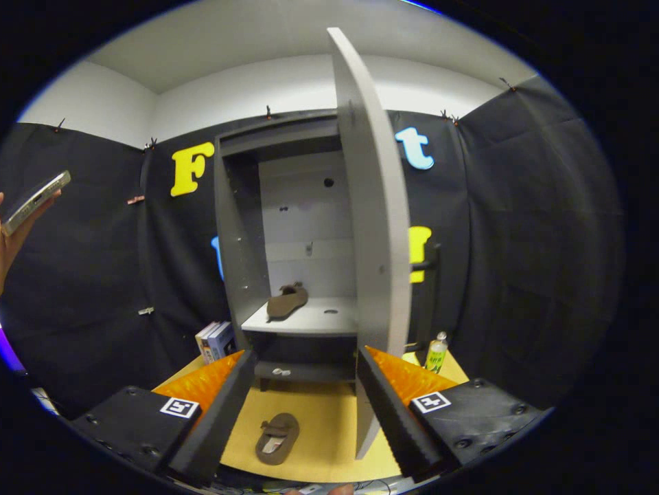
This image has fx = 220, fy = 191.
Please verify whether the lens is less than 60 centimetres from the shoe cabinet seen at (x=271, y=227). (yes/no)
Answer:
no
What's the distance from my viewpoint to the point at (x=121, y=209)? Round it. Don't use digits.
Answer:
seventy-six centimetres
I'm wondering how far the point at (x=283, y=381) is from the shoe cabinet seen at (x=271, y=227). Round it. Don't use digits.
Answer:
sixty-five centimetres
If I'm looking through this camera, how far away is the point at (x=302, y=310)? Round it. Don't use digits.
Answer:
sixty-six centimetres
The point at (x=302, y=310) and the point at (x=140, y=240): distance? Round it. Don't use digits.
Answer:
ninety-seven centimetres
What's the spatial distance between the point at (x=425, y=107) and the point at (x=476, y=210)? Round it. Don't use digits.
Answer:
seventy-six centimetres
